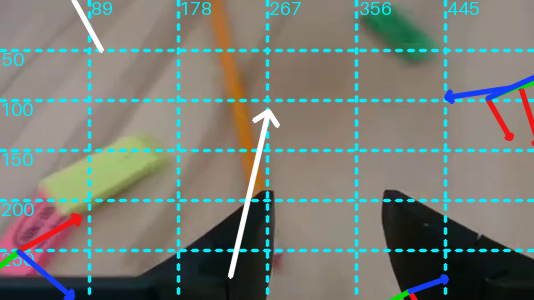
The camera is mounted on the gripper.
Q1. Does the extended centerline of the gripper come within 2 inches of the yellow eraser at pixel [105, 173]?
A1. No.

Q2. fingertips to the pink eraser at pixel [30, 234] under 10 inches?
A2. Yes.

